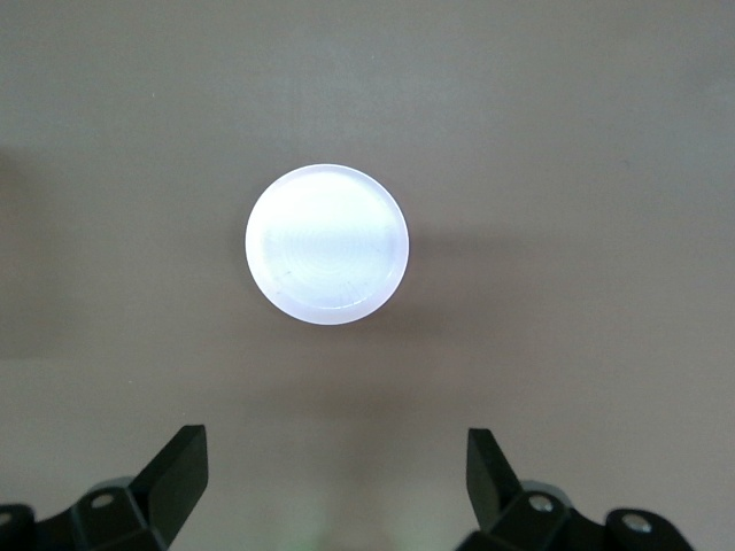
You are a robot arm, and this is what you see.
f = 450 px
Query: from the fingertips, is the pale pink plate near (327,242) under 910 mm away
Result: yes
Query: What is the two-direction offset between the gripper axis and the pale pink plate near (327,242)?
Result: 35 mm left; 58 mm up
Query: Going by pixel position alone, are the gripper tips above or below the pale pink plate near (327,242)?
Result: below
